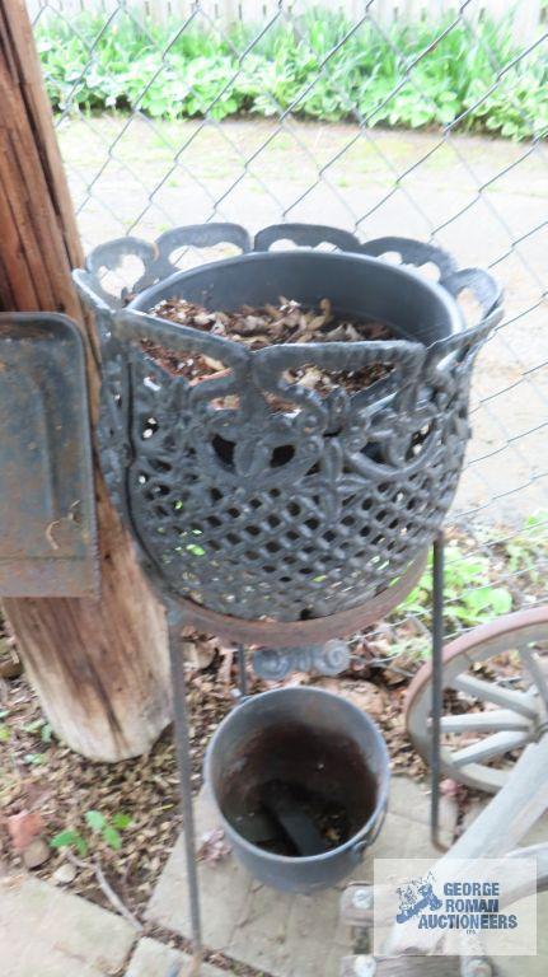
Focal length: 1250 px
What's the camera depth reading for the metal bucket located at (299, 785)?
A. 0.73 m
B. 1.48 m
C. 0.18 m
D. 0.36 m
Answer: B
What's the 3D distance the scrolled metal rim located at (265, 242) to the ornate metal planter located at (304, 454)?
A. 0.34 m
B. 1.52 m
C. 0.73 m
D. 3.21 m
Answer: A
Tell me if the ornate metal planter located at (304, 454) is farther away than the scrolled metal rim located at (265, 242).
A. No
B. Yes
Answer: A
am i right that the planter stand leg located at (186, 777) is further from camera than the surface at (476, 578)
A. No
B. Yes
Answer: A
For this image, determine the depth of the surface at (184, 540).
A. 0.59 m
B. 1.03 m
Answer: B
